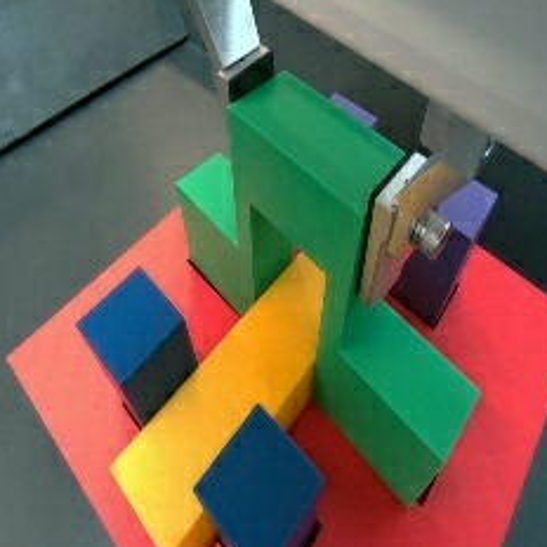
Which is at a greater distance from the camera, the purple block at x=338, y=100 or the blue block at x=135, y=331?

The purple block.

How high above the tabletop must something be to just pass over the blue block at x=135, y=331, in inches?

~4.3 inches.

